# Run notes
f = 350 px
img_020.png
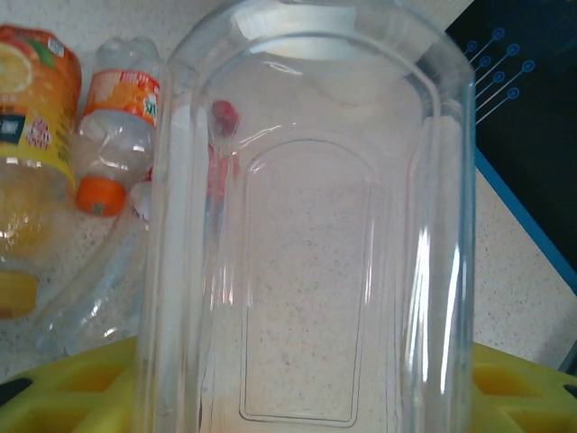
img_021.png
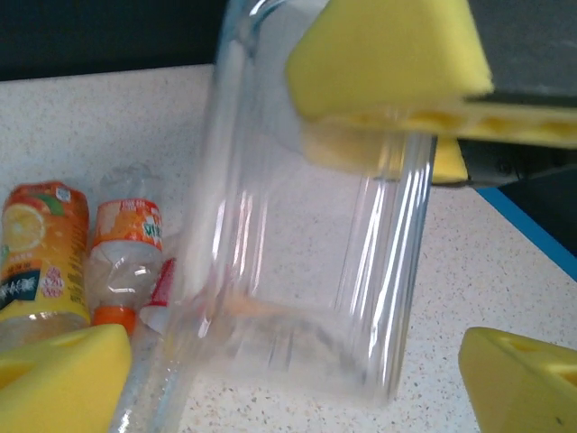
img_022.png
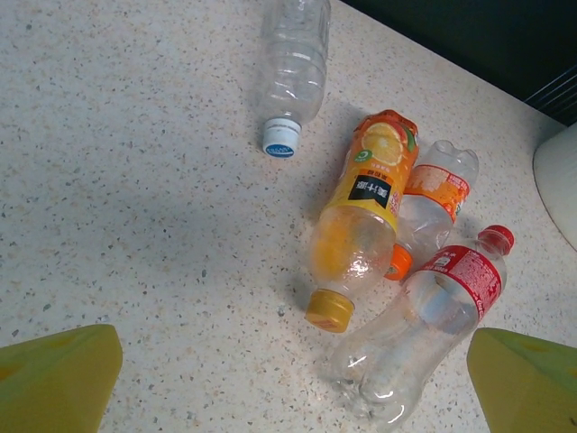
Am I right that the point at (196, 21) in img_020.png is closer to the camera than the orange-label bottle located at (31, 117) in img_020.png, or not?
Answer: no
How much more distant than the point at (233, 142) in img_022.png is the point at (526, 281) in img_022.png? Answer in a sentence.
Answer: The distance from the camera to the point at (526, 281) in img_022.png exceeds that to the point at (233, 142) in img_022.png by 9.6 centimeters.
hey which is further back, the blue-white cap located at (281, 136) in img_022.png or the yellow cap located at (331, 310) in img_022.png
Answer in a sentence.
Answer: Depth comparison of the blue-white cap located at (281, 136) in img_022.png and the yellow cap located at (331, 310) in img_022.png: the farther is the blue-white cap.
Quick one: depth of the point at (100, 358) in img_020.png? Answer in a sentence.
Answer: The point at (100, 358) in img_020.png is at a depth of 7.0 centimeters.
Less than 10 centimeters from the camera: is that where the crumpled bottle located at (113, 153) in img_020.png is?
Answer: no
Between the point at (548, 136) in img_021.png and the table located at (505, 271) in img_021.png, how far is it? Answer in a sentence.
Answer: The distance of the table located at (505, 271) in img_021.png from the point at (548, 136) in img_021.png is about 47.6 centimeters.
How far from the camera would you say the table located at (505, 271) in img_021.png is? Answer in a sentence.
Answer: Looking through the camera, the table located at (505, 271) in img_021.png is about 47.1 centimeters away.
